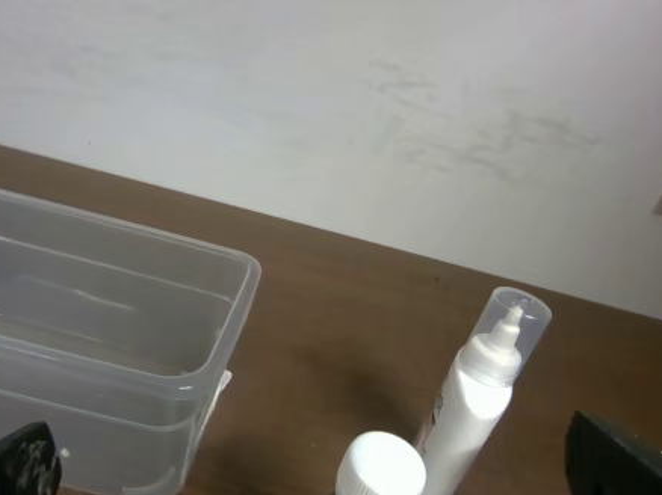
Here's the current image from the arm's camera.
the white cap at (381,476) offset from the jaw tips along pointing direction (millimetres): 51
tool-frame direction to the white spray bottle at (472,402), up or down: down
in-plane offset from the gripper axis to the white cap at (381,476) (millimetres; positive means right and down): (30, 62)
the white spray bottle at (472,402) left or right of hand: right
